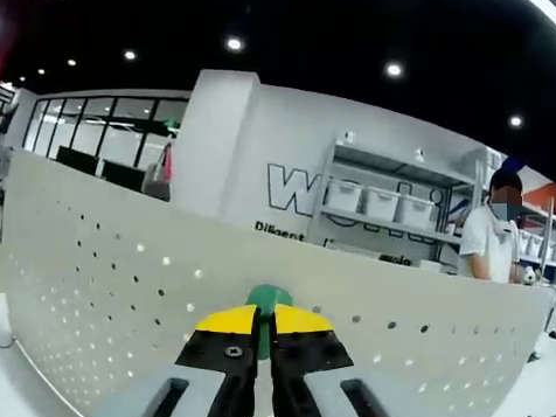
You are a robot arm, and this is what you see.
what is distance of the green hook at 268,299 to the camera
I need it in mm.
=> ~123mm
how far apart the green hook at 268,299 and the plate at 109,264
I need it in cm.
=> ~13.7cm
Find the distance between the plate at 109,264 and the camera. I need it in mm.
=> ~163mm
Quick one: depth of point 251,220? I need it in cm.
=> ~260.2cm
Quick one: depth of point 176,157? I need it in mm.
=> ~2482mm
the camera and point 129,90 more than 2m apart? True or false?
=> True
